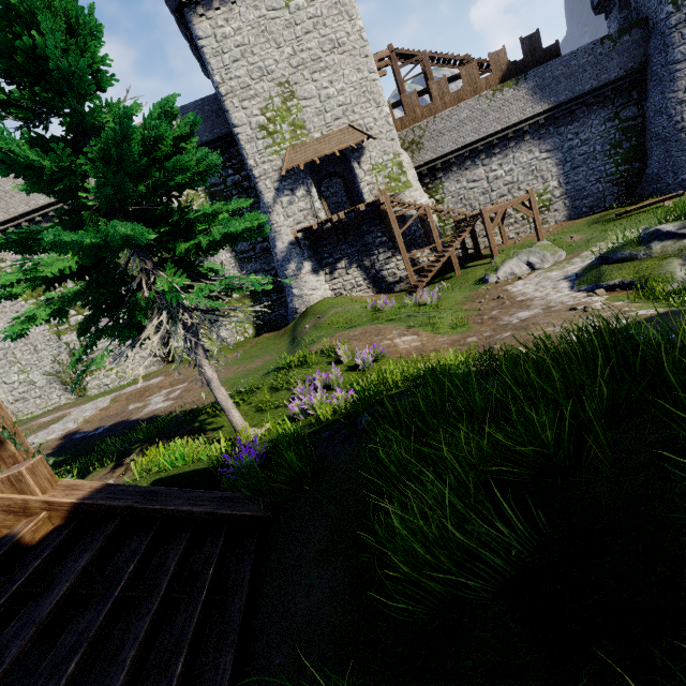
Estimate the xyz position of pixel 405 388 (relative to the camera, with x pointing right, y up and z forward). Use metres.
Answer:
(1.18, -0.86, 6.47)

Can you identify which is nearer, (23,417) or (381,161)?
(381,161)

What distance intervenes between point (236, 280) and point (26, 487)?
428 cm

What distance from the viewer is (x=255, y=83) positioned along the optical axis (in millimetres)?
21062

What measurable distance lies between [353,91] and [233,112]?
7.62 meters

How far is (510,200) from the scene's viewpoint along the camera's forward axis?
65.8ft

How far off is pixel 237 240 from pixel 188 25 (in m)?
22.5

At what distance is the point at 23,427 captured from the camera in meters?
21.9

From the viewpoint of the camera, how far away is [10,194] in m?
23.3

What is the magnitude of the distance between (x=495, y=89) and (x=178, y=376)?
2806 centimetres

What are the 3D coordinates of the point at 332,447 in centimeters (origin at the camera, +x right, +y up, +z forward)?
(-14, -148, 487)

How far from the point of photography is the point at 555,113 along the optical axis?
2273cm

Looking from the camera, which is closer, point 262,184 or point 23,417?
point 262,184

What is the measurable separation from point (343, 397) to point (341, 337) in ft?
22.3

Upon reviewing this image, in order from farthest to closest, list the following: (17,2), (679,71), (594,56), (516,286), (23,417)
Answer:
(23,417) → (594,56) → (679,71) → (516,286) → (17,2)

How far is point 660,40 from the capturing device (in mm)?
19672

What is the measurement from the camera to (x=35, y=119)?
7004mm

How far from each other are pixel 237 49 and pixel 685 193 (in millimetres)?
28105

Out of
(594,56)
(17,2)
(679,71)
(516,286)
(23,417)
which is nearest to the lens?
(17,2)

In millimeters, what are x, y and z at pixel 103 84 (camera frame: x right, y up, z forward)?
(-4442, 4799, 6359)

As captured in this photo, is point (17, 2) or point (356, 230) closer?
point (17, 2)

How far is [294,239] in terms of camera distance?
23.1 metres

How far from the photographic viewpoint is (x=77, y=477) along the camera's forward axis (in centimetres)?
912
